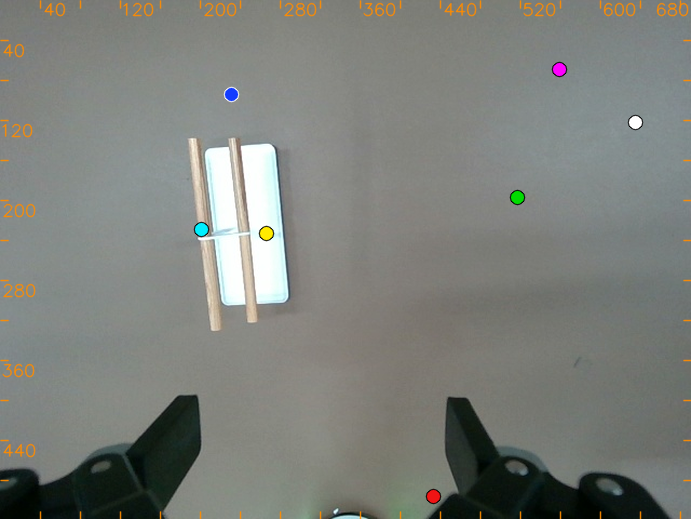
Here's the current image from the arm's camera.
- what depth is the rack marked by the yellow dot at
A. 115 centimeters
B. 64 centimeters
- B. 64 centimeters
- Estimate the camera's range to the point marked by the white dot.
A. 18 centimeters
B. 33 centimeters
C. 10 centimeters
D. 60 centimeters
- D. 60 centimeters
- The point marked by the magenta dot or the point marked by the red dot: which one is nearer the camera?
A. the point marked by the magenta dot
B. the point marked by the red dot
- A. the point marked by the magenta dot
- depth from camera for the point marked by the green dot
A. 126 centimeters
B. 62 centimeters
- B. 62 centimeters
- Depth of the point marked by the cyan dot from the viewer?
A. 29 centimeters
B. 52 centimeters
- B. 52 centimeters
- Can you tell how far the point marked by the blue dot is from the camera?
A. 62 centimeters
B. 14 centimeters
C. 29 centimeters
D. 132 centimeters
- A. 62 centimeters
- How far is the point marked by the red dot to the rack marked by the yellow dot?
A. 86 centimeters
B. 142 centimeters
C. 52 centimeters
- C. 52 centimeters
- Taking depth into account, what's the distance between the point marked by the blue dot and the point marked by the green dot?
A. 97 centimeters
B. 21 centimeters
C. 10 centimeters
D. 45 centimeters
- D. 45 centimeters
